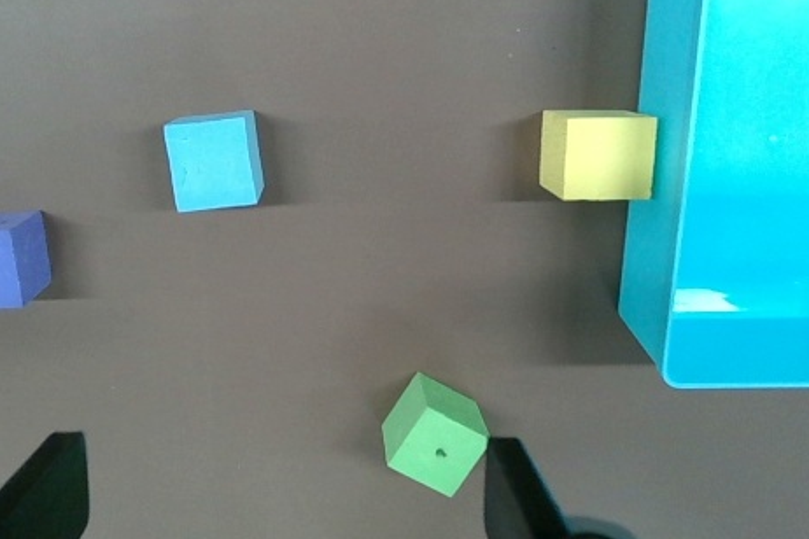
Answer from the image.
Input: How far off is the small sky-blue foam cube located at <214, 149> from whoever took this picture? No need to be exact.
Output: The depth is 19 in.
Input: Tell me the distance between the block located at <435, 431> and the small sky-blue foam cube located at <214, 149>. No need to be exact.
Output: Best guess: 11 in.
Input: is the small sky-blue foam cube located at <214, 149> over 1 in wide
(Y/N)
Output: Y.
